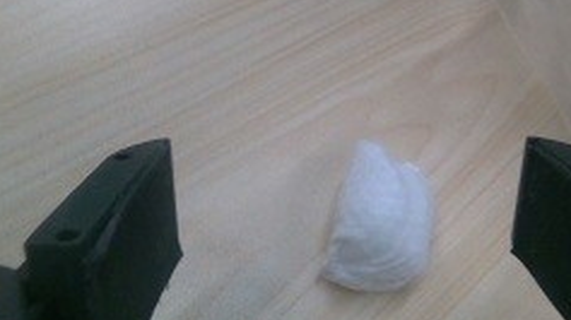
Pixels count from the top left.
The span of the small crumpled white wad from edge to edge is 29 millimetres.
